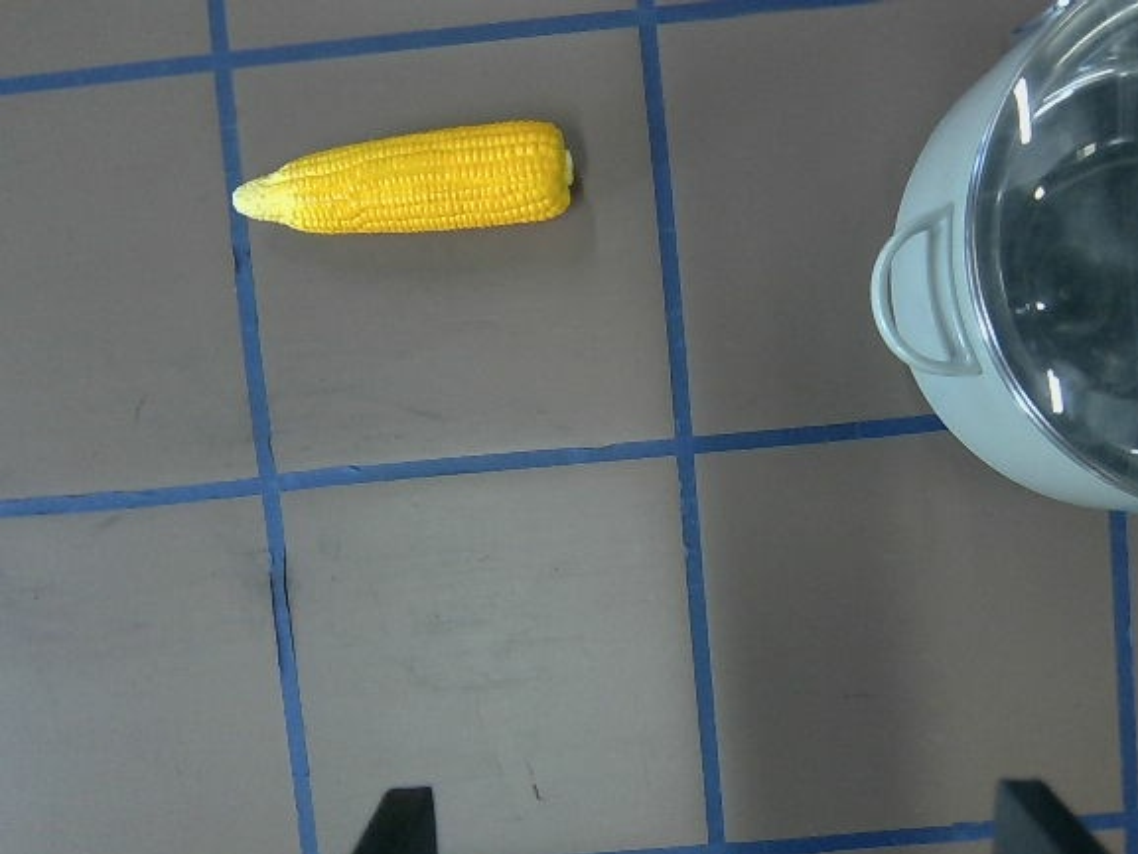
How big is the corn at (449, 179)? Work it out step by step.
Actual size ≈ 18.3 cm
Endpoints: (233, 203), (572, 166)
Size in pixels = √((572 - 233)² + (203 - 166)²) = 341 px
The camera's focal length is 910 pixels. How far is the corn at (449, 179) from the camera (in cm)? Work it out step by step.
Depth = focal length × actual size / size in pixels = 910 × 18.3 / 341 = 48.8 cm
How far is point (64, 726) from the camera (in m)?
0.536
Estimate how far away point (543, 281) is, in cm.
51.3
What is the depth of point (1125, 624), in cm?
51.5
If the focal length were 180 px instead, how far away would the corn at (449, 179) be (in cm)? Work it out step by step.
Depth = focal length × actual size / size in pixels = 180 × 18.3 / 341 = 9.7 cm
